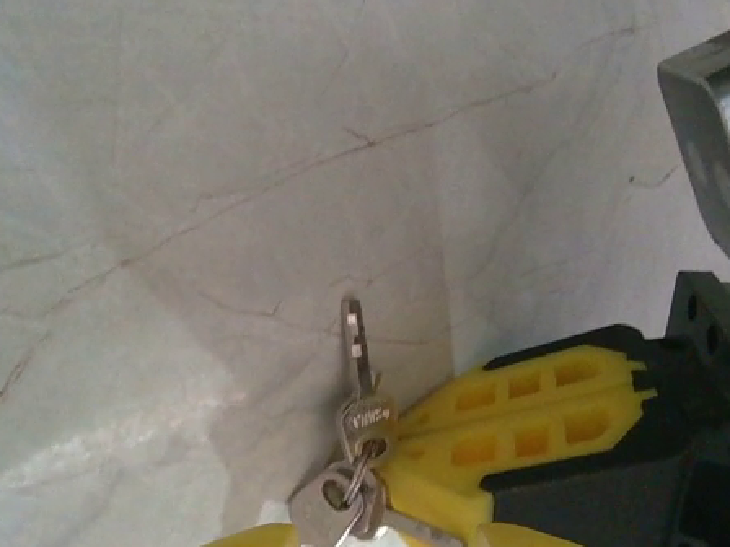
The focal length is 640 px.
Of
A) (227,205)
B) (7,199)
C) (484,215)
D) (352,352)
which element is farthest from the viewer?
(484,215)

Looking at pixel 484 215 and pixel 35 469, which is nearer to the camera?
pixel 35 469

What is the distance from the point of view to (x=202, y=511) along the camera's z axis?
12.5 centimetres

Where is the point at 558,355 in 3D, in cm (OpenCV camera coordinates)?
(4.6, 2.0, 15.0)

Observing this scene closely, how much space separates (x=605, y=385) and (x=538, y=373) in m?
0.018

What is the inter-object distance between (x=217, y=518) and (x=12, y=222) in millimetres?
70

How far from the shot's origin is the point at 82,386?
10.5cm

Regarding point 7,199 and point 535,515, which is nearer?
point 7,199

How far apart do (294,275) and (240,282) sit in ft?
0.038

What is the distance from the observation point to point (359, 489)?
0.137 metres

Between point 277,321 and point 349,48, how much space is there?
54mm

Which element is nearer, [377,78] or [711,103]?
[711,103]

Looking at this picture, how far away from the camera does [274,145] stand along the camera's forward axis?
118 millimetres

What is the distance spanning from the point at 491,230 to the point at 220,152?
0.247 feet

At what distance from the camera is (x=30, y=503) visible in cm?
10.4

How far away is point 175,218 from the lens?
10.9cm

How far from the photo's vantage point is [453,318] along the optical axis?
15.9 centimetres

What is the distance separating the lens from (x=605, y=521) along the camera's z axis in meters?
0.115

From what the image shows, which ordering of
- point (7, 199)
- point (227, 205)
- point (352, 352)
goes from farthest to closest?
point (352, 352), point (227, 205), point (7, 199)

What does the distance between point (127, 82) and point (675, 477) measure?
0.369ft

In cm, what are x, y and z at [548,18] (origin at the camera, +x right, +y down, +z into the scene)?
(4.4, -6.1, 15.6)

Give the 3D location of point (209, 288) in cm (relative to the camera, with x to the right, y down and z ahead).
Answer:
(-2.8, 0.3, 11.6)

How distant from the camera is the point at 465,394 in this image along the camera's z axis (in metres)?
0.153
